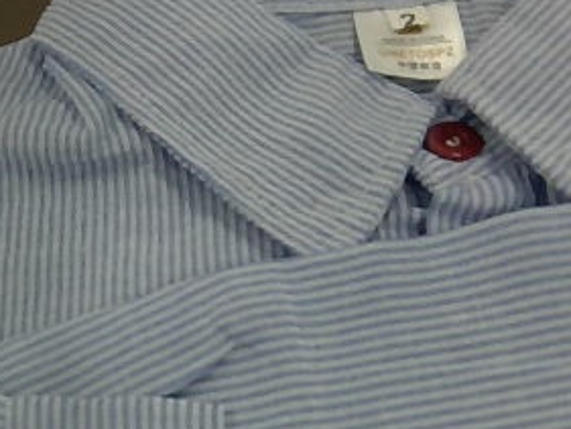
(1) I want to know how far the point at column 33, row 33 is from the camera.
Solution: The point at column 33, row 33 has a depth from the camera of 24.4 cm.
(2) Give an estimate of the distance between the point at column 33, row 33 and the point at column 569, row 149.
Solution: Straight-line distance, the point at column 33, row 33 to the point at column 569, row 149: 13.4 cm.
(3) camera to the point at column 90, row 163 distance pls
Solution: Along the camera's viewing axis, the point at column 90, row 163 is 22.3 cm out.
(4) Tell me the distance from the viewpoint to the point at column 509, row 33.
Solution: Judging by eye, the point at column 509, row 33 is 24.0 cm from the camera.
(5) Depth of the point at column 131, row 222 from the viewer?
Solution: The camera is separated from the point at column 131, row 222 by 21.7 cm.
(6) How far apart, point to point, are the point at column 131, row 222 and the point at column 509, row 33?
Solution: The distance separating the point at column 131, row 222 and the point at column 509, row 33 is roughly 10.2 cm.
(7) distance from camera to the point at column 569, row 149?
Solution: The depth of the point at column 569, row 149 is 22.1 cm.
